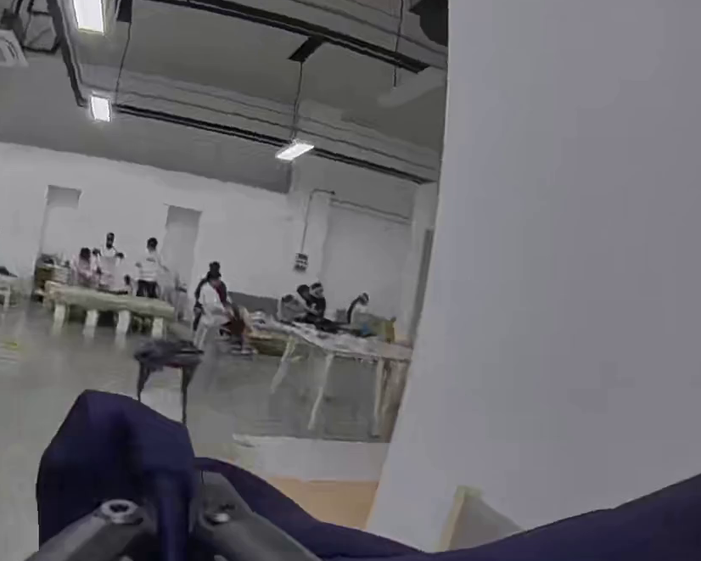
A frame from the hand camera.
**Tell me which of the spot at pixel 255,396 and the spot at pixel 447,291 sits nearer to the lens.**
the spot at pixel 447,291

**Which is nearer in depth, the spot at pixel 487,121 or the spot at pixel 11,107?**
the spot at pixel 487,121

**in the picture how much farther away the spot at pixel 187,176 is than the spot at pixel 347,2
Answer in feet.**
5.0 feet

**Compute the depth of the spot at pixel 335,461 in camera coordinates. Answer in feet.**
11.5 feet

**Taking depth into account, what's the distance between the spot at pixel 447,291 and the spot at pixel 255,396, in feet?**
12.5 feet

